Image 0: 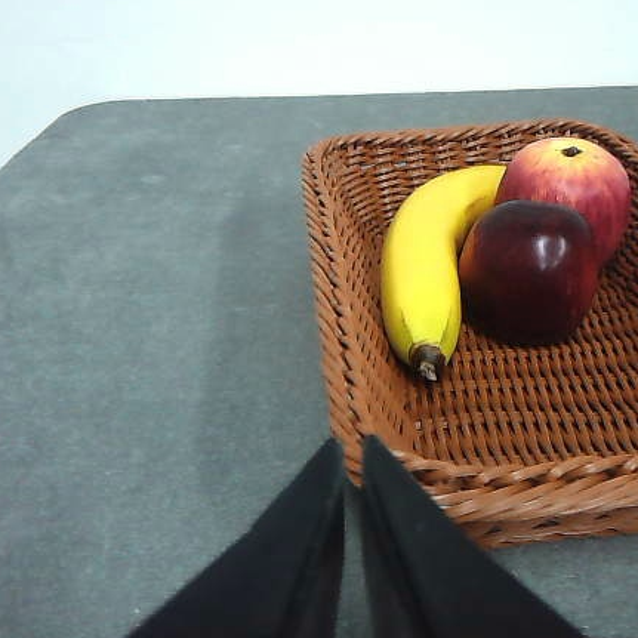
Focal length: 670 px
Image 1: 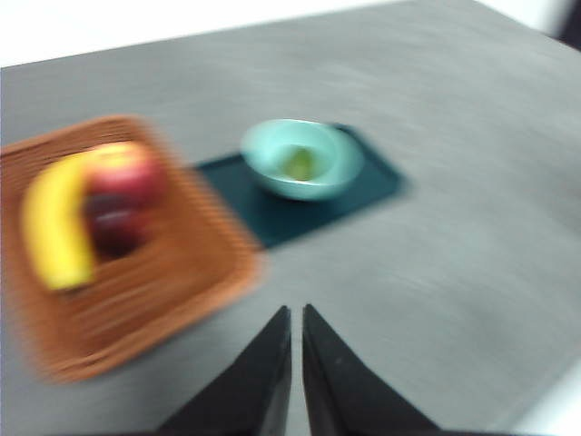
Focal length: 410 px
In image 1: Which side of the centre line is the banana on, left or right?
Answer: left
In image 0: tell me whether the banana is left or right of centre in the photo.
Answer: right
